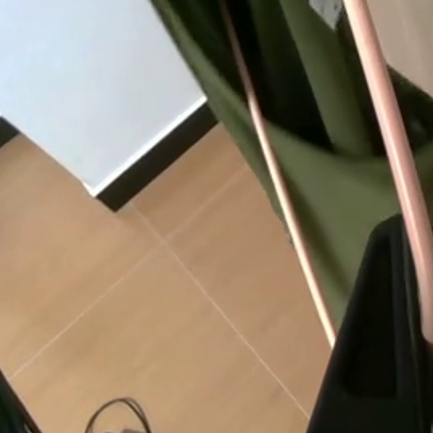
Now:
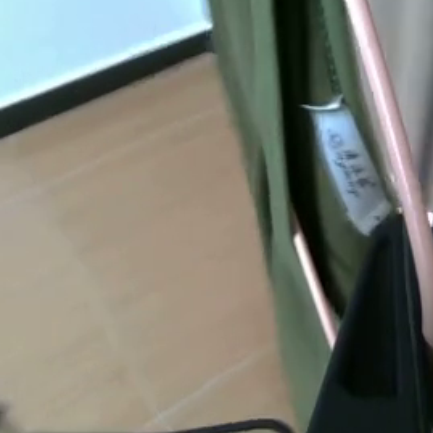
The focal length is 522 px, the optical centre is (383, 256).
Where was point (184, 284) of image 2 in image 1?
[311, 298]
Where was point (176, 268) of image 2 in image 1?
[300, 284]
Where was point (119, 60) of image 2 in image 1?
[203, 101]
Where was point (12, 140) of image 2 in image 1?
[135, 202]
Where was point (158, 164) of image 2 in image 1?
[261, 189]
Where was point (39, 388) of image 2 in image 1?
[211, 421]
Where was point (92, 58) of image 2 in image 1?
[180, 107]
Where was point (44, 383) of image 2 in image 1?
[214, 416]
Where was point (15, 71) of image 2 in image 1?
[121, 140]
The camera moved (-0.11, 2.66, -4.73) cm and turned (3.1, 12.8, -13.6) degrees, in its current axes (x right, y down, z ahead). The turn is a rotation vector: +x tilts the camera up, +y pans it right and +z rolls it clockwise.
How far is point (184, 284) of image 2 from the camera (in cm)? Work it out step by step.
In image 1: (311, 298)
Lens distortion: small
Without the rotation = (311, 298) rotated by (-3.1, -12.8, 13.6) degrees = (175, 296)
Shift in y = 296 - 284 = 12 px
Pixels from centre = 296 - 256 = 40 px
Depth = (focal length * move down - pixels from centre * move ahead) / shift = (522 * 2.66 - 40 * (-4.73)) / 12 = (1388.52 - (-189.2)) / 12 = 1577.72 / 12 = 131.5 cm
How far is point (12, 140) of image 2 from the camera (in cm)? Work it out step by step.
In image 1: (135, 202)
Lens distortion: too large to triangulate
Depth ~ 157.4 cm
